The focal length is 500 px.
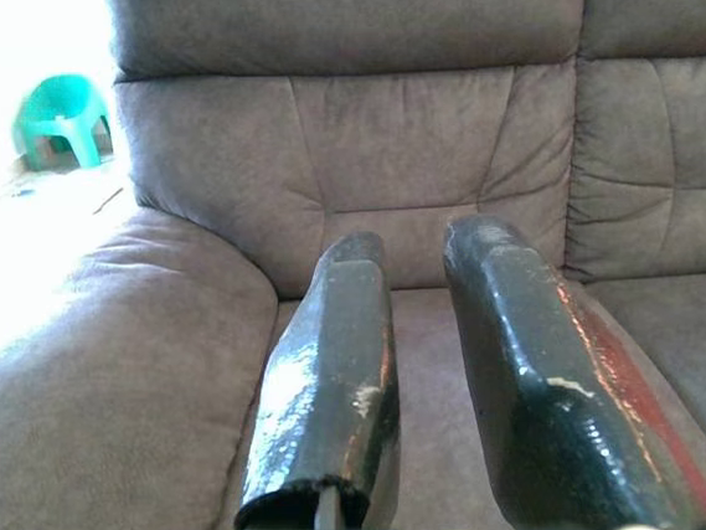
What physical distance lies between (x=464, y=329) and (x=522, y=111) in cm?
70.6

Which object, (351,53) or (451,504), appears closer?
(451,504)

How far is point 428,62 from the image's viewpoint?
2.247 ft

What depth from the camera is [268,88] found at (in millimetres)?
689

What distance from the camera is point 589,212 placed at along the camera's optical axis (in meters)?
0.746

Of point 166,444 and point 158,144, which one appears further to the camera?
point 158,144

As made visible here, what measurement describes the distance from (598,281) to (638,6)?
0.386 meters

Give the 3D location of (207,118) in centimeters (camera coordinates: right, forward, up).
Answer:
(-19.9, 68.7, 20.1)

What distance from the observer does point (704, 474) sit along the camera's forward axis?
456mm

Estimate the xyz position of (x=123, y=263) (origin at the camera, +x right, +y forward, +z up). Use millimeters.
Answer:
(-272, 598, 2)

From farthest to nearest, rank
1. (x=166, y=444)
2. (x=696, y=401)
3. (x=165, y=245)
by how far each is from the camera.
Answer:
(x=165, y=245) > (x=696, y=401) > (x=166, y=444)

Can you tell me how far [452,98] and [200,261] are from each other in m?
0.408

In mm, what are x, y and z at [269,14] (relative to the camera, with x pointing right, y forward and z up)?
(-107, 644, 324)

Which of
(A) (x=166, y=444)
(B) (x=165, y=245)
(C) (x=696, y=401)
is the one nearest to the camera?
(A) (x=166, y=444)

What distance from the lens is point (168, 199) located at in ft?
2.340

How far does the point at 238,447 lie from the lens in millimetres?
491

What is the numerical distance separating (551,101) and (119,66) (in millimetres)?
614

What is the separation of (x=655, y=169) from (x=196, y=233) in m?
0.665

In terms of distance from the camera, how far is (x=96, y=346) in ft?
1.508

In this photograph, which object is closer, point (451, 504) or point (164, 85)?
point (451, 504)

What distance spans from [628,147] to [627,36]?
0.151 m

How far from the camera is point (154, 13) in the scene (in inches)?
25.73

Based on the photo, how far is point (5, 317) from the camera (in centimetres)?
51.3
